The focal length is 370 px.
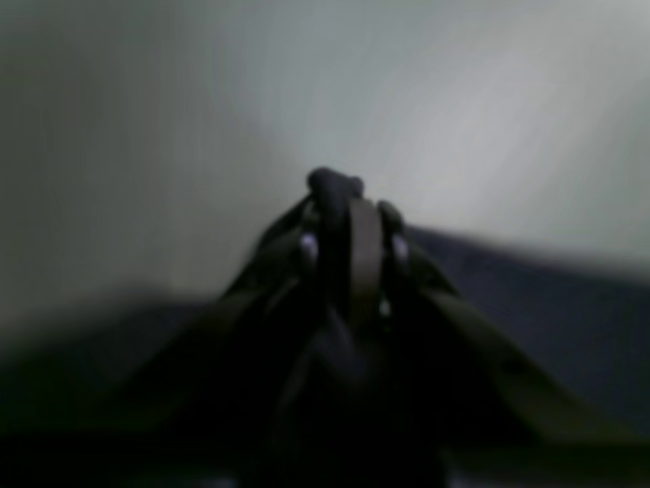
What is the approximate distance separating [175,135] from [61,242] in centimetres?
6.2

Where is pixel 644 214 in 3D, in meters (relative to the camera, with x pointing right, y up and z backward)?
(0.143, 0.013, -0.156)

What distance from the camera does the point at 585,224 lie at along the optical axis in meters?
0.15

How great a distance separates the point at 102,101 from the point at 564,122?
0.20 metres

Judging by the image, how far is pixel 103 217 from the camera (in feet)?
0.51

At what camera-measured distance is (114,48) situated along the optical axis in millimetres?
163

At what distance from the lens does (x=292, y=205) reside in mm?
155

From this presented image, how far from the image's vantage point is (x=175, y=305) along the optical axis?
14.8 cm

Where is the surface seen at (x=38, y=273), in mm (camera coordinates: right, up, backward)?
(-113, -12, -150)

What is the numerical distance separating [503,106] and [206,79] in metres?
0.13

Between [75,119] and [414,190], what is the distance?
0.478ft

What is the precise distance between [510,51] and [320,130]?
96mm

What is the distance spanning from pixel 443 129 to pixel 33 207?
6.85 inches

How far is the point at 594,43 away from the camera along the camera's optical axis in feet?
0.55

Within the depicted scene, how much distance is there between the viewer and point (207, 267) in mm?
151

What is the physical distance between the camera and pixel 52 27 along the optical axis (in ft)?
0.54

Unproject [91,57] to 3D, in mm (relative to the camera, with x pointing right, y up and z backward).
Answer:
(-100, 80, -162)

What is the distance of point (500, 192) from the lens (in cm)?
15.7
